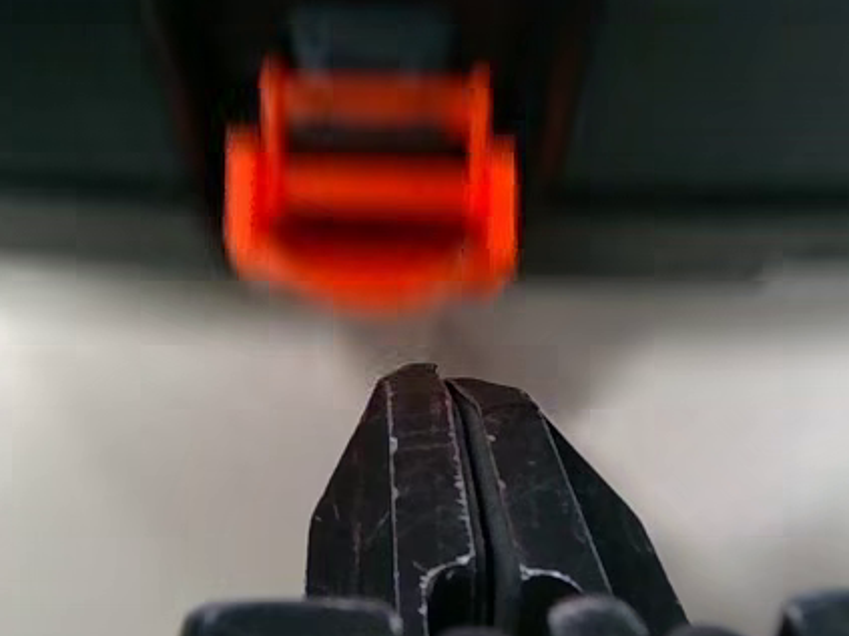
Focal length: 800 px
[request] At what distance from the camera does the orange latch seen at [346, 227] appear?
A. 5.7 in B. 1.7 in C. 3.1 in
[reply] C. 3.1 in
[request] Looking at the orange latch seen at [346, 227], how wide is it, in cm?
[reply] 2.8 cm
